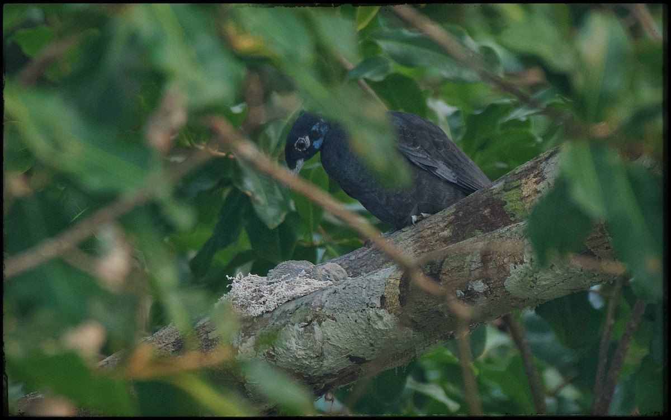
depth of the green leaf at pixel (633, 220)
[A] 471.2 centimeters [B] 219.2 centimeters [C] 102.0 centimeters
Answer: [C]
Please determine how far apart the surface at (32, 286) and the green leaf at pixel (633, 220) are.
[A] 432.9 centimeters [B] 113.3 centimeters [C] 58.0 centimeters [D] 221.5 centimeters
Answer: [C]
Work out how far the thin branch at pixel (365, 230) is from the camera's viewpoint.
[A] 192.0 centimeters [B] 99.1 centimeters
Answer: [B]
How far off is the glossy green leaf at pixel (74, 383) from whoever took this picture?
[A] 97.0 centimeters [B] 197.5 centimeters [C] 47.6 centimeters [D] 402.1 centimeters
Answer: [A]
distance from the glossy green leaf at pixel (74, 383) to the thin branch at pixel (365, 230)?
[A] 61.9 centimeters [B] 30.4 centimeters [C] 15.0 centimeters
Answer: [B]
